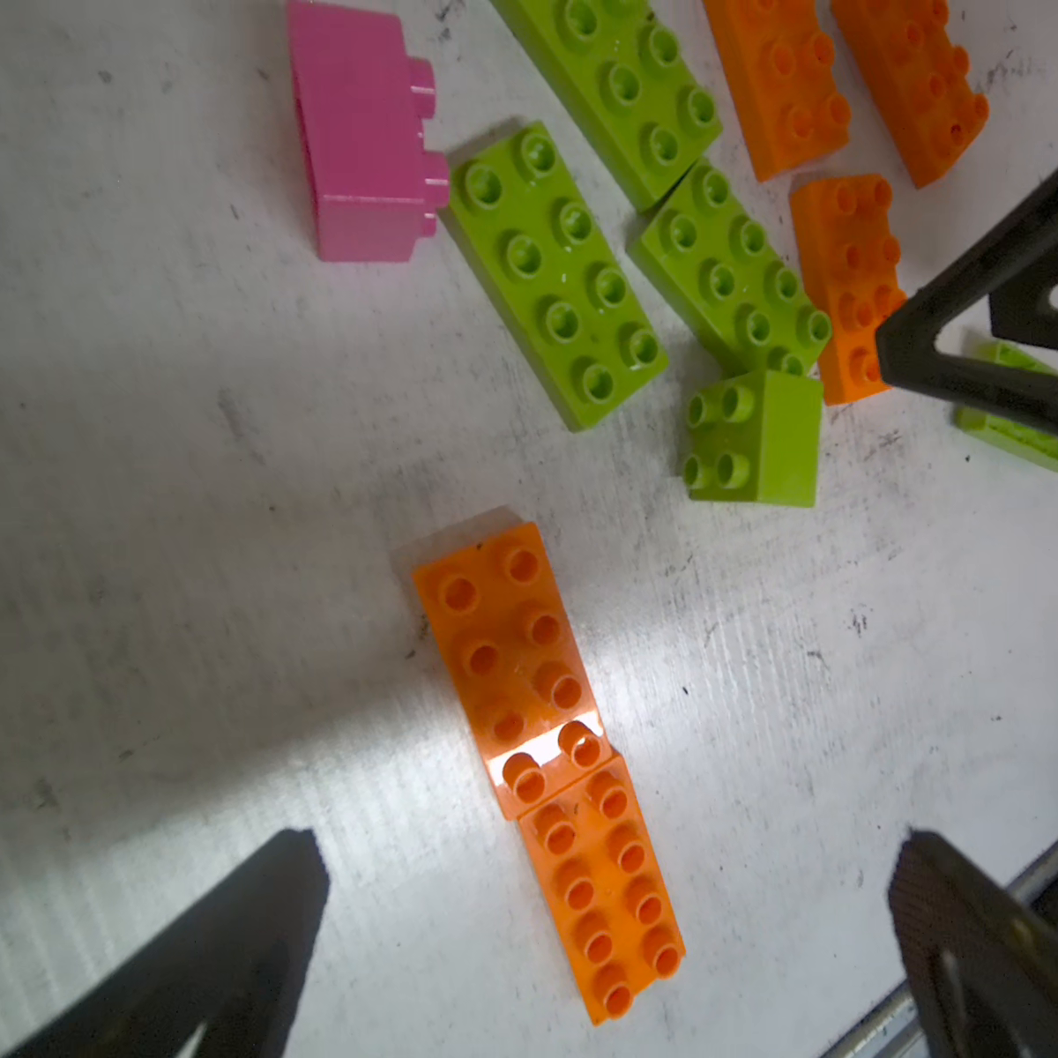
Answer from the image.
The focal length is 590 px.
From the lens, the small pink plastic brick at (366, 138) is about 10.6cm away.
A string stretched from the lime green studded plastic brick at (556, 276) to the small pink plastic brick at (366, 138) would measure 5.0cm.
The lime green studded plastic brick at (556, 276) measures 3.3cm across.
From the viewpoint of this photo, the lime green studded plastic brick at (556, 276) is 14.4cm away.
